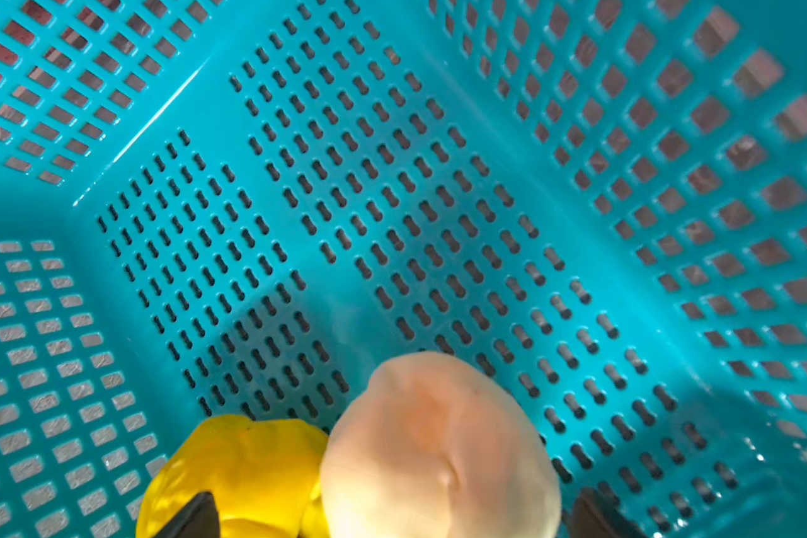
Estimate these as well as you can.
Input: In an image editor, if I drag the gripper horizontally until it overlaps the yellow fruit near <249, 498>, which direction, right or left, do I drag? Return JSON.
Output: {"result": "left"}
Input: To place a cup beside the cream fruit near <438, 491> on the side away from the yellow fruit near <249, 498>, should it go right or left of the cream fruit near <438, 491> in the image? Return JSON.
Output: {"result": "right"}
